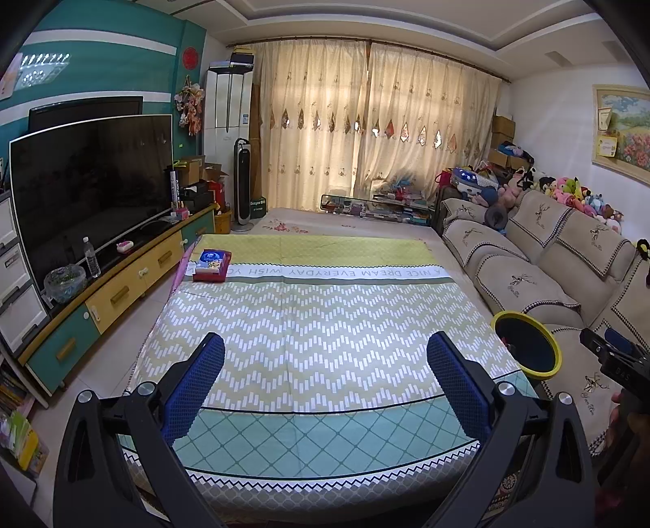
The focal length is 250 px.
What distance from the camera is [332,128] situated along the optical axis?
2.61 metres

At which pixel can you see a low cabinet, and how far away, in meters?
(122, 288), 1.140 meters

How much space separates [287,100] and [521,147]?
269.5 centimetres

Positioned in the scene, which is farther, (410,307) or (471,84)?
(471,84)

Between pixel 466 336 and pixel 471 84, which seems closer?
pixel 466 336

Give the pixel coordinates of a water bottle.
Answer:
(92, 257)

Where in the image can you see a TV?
(89,183)

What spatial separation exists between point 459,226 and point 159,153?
2.59 m

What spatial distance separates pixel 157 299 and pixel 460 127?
346.7 cm

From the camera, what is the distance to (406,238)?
221.9 centimetres

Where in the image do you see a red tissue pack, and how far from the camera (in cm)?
[212,265], 47.3 cm

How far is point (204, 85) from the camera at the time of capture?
187.0cm

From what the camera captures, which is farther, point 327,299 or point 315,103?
point 315,103

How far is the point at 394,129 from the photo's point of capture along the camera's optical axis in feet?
8.27

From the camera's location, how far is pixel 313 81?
2305 mm

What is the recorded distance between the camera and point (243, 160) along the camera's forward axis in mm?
2260

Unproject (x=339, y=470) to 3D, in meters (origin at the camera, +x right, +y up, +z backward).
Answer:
(0.018, -0.213, -0.198)

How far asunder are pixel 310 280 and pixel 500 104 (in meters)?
3.37

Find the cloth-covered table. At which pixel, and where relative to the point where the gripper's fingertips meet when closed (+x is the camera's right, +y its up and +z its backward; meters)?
(317,325), offset (-0.008, -0.058, -0.265)

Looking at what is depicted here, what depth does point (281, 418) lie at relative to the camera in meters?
0.25

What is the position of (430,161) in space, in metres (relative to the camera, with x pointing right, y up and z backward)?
(1.299, 1.281, -2.614)

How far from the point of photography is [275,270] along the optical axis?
527 millimetres
